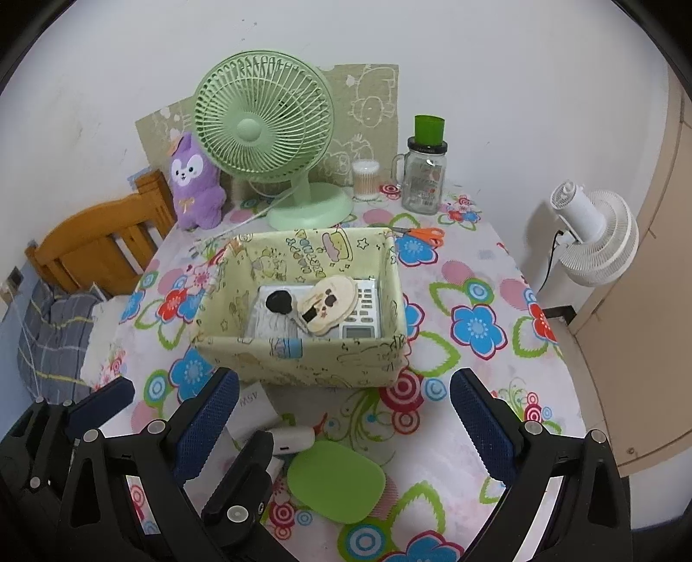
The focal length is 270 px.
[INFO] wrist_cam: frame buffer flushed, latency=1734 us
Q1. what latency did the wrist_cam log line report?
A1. 1734 us

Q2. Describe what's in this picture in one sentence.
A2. A robot gripper is over a table with a floral cloth holding a fabric bin of small items, a desk fan, a plush toy and a glass jar, with another fan mounted on the right.

Q3. Depth of the spot at (351, 391) from the viewer?
A3. 11.0 in

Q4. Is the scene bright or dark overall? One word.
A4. Bright

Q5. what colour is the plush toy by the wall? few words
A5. Purple with a white face

Q6. Compute the depth of the box at (303, 363) in camera coordinates.
A6. 8.9 in

